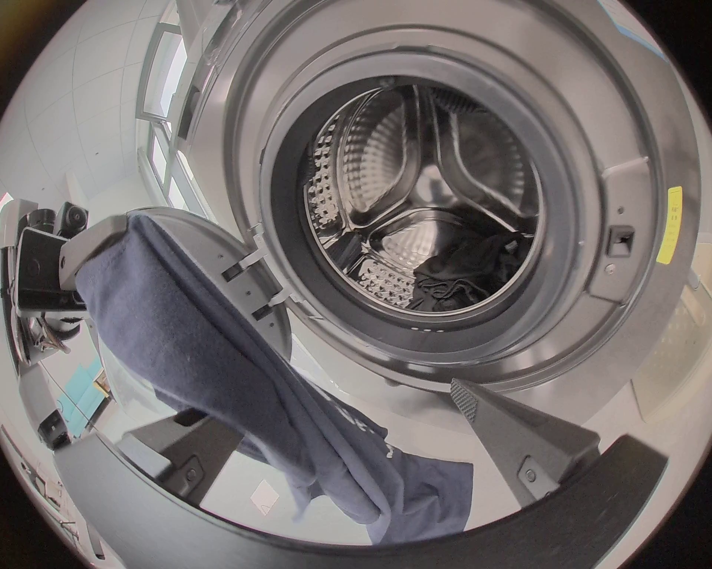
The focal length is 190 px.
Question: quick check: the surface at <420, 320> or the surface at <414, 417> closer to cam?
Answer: surface at <420, 320>

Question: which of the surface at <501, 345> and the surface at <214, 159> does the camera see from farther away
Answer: surface at <214, 159>

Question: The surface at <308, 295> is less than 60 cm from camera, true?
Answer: yes

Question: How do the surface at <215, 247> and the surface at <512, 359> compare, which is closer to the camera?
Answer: surface at <512, 359>

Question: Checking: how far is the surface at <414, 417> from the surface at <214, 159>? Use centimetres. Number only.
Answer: 63.5

